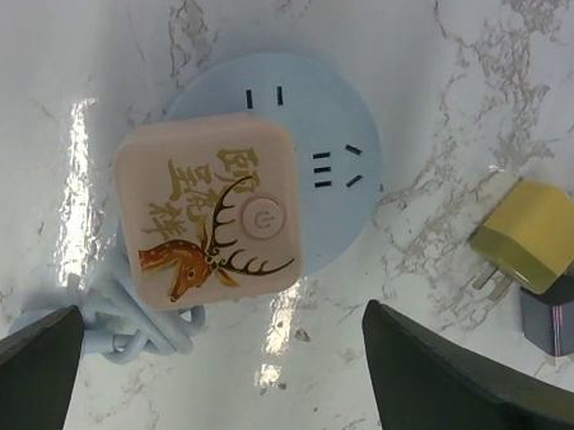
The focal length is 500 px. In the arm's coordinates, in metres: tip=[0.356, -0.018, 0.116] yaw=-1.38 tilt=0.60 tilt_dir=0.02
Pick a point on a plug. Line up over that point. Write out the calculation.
Plug: at (206, 216)
Where the gripper would land: (215, 297)
Offset right in the picture ≈ -0.003 m
Offset up in the picture ≈ 0.028 m
Picture right, in the arm's axes = (cos(yaw), sin(yaw)) = (cos(-1.38), sin(-1.38)) = (0.190, -0.982)
Picture up, in the arm's axes = (-sin(yaw), cos(yaw)) = (0.982, 0.190)
Move = offset right × picture right + offset up × picture up = -0.003 × (0.190, -0.982) + 0.028 × (0.982, 0.190) = (0.027, 0.008) m
Target = tip + move = (0.356, -0.018) + (0.027, 0.008) = (0.383, -0.010) m
Length of the move = √(0.027² + 0.008²) = 0.028 m
Lined up to begin with (within 0.02 m)? 0.028 ≥ 0.02, so no
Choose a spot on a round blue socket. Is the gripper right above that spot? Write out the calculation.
Round blue socket: at (327, 108)
Where the gripper would land: (215, 297)
Offset right in the picture ≈ 0.053 m
Offset up in the picture ≈ 0.060 m
Picture right, in the arm's axes = (cos(yaw), sin(yaw)) = (cos(-1.38), sin(-1.38)) = (0.190, -0.982)
Picture up, in the arm's axes = (-sin(yaw), cos(yaw)) = (0.982, 0.190)
Move = offset right × picture right + offset up × picture up = 0.053 × (0.190, -0.982) + 0.060 × (0.982, 0.190) = (0.069, -0.041) m
Target = tip + move = (0.356, -0.018) + (0.069, -0.041) = (0.425, -0.059) m
Length of the move = √(0.069² + (-0.041)²) = 0.080 m
Lined up (within 0.02 m)? 0.080 ≥ 0.02, so no
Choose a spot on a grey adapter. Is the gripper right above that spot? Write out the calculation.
Grey adapter: at (560, 318)
Where the gripper would land: (215, 297)
Offset right in the picture ≈ 0.189 m
Offset up in the picture ≈ -0.047 m
Picture right, in the arm's axes = (cos(yaw), sin(yaw)) = (cos(-1.38), sin(-1.38)) = (0.190, -0.982)
Picture up, in the arm's axes = (-sin(yaw), cos(yaw)) = (0.982, 0.190)
Move = offset right × picture right + offset up × picture up = 0.189 × (0.190, -0.982) + (-0.047) × (0.982, 0.190) = (-0.010, -0.195) m
Target = tip + move = (0.356, -0.018) + (-0.010, -0.195) = (0.346, -0.213) m
Length of the move = √((-0.010)² + (-0.195)²) = 0.195 m
Lined up (within 0.02 m)? 0.195 ≥ 0.02, so no
